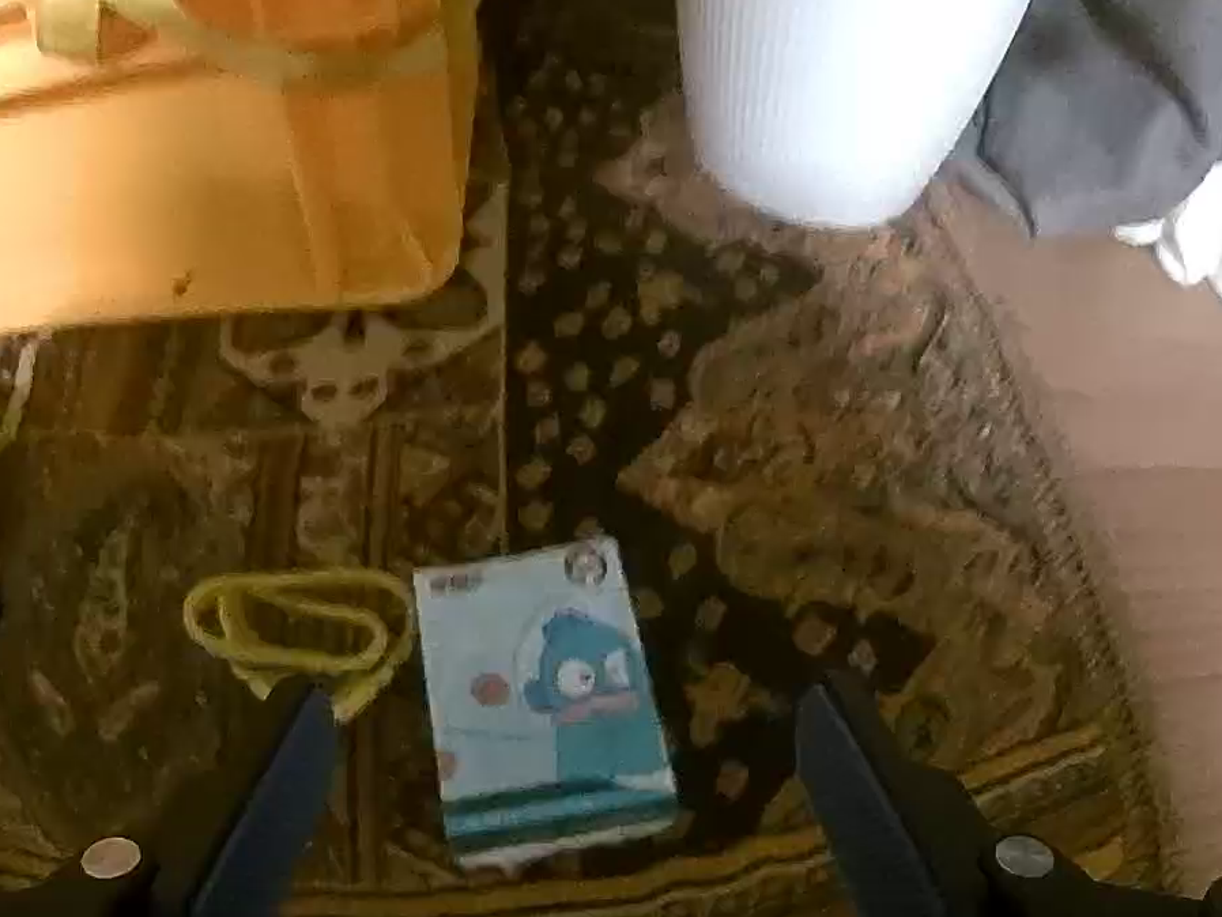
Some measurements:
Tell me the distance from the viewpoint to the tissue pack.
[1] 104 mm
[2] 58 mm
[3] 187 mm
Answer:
3
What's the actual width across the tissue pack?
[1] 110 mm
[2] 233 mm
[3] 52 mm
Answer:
3
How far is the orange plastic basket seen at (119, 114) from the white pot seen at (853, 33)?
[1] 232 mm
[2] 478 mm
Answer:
1
